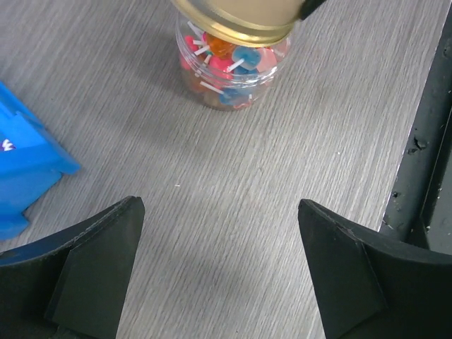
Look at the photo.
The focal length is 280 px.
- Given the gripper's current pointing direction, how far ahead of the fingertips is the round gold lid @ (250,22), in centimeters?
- 7.1 cm or so.
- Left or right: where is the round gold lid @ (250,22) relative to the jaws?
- Looks like right.
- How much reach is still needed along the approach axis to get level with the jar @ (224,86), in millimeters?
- Looks like 93 mm.
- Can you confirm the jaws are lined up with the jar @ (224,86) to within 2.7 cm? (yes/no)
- Yes
